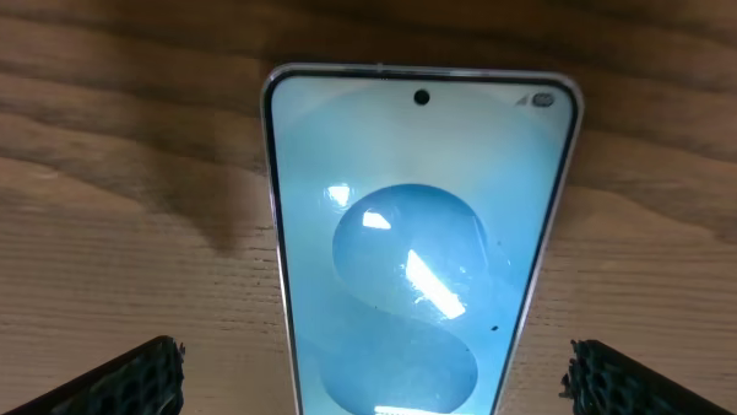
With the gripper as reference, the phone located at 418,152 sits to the right.
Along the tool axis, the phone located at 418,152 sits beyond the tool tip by 0.7 inches.
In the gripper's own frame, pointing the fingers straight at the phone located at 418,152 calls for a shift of 0.4 inches right and 1.8 inches up.
